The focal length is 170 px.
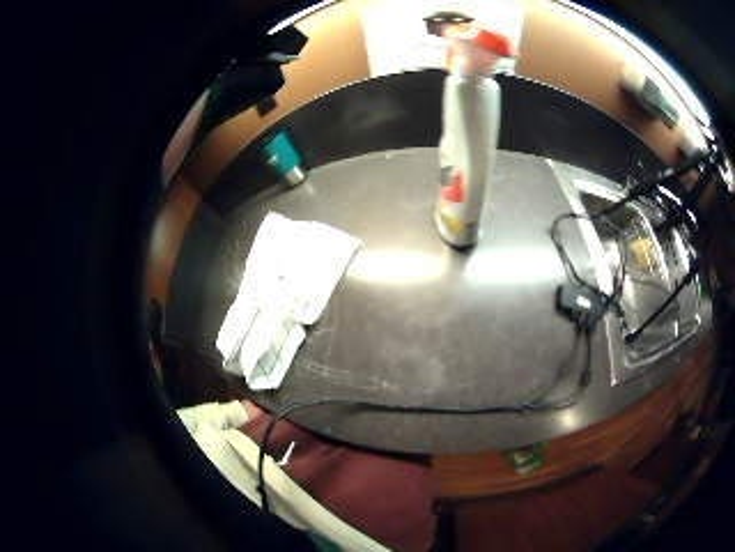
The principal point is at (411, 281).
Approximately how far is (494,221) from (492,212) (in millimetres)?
22

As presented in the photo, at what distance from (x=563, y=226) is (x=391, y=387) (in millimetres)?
417

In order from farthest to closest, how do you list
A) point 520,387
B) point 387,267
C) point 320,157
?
point 320,157, point 387,267, point 520,387

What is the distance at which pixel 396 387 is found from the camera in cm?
22.7

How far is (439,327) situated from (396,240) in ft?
0.547

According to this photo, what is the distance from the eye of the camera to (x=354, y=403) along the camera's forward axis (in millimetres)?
229

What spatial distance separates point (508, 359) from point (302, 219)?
52.0cm

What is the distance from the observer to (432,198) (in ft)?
1.058

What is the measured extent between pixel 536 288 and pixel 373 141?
521mm

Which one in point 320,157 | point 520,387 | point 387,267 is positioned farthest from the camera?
point 320,157

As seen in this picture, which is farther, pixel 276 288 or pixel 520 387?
pixel 276 288

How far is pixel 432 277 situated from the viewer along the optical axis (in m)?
0.270

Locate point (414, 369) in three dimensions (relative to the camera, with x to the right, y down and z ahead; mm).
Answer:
(5, 123, 231)

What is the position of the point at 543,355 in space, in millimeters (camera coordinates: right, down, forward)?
(189, 105, 197)

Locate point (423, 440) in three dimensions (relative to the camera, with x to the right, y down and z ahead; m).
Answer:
(0.018, 0.230, 0.194)

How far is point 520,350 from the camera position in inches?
8.21

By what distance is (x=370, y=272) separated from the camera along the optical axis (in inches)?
11.54

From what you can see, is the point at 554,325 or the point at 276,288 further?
the point at 276,288

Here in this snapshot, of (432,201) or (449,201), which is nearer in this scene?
(449,201)

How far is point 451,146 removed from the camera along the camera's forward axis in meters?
0.145

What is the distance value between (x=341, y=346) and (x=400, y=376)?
0.355 feet

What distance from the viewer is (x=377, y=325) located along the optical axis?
0.856ft

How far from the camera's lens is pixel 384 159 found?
1.321ft
